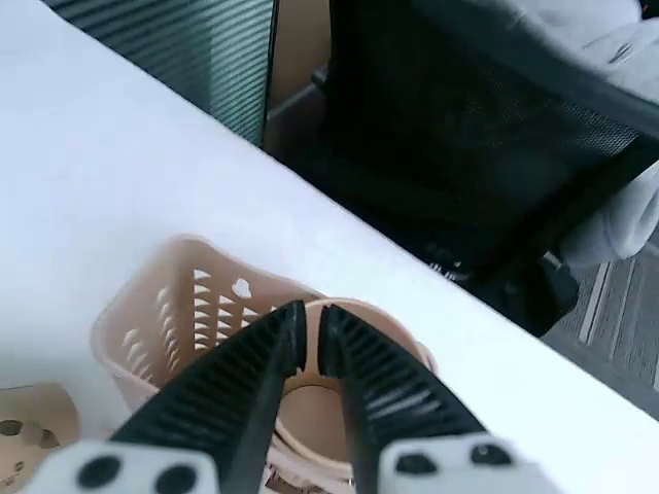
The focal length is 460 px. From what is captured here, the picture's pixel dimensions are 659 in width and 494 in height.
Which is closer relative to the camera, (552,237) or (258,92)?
(552,237)

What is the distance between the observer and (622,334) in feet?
4.119

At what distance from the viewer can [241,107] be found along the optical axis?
108.0 cm

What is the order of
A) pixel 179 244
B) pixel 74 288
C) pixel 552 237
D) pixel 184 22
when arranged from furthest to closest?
pixel 184 22 → pixel 552 237 → pixel 74 288 → pixel 179 244

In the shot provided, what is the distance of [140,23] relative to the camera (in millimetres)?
761

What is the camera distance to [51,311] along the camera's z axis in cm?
34.4

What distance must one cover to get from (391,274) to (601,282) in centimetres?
115.6

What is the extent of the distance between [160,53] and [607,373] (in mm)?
1244

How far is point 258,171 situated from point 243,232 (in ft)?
0.245

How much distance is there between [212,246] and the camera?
0.226 metres

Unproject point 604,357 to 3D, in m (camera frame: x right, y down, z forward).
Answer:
(0.684, 0.284, 1.202)

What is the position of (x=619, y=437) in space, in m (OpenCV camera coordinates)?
(0.234, 0.160, 0.389)

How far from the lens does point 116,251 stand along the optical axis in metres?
0.381

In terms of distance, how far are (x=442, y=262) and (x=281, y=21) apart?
678 millimetres

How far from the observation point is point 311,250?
1.392ft

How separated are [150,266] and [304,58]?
1059mm

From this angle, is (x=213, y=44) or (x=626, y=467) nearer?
(x=626, y=467)

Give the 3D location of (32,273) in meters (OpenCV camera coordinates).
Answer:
(-0.235, 0.020, 0.356)

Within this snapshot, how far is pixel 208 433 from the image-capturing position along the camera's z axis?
0.084m

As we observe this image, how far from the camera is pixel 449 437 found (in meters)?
0.082

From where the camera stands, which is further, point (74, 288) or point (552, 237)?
point (552, 237)

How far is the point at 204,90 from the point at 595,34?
29.23 inches

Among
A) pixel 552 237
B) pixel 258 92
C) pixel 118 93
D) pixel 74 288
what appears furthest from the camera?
pixel 258 92
